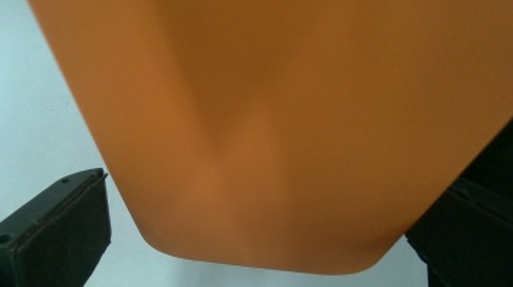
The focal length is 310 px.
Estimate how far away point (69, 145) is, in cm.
17.5
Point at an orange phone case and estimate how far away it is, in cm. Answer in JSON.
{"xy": [292, 109], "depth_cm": 5.1}
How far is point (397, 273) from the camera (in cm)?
14.6
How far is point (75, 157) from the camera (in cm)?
17.3
